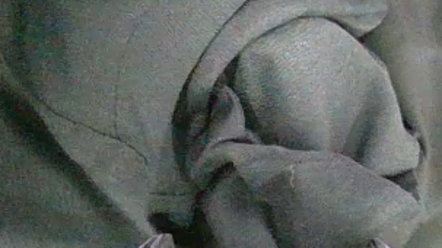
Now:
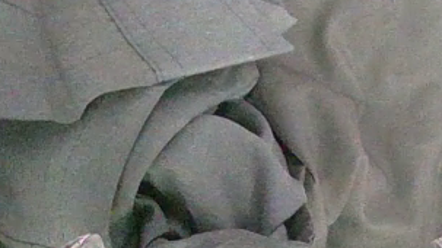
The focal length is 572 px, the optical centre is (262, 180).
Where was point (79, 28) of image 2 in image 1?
out of view
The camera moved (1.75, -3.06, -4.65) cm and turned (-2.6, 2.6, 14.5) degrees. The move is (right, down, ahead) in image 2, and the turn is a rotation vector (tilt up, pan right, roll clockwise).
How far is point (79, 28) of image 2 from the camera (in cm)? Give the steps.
In image 1: out of view, so can't triangulate
Depth ≈ 20.4 cm
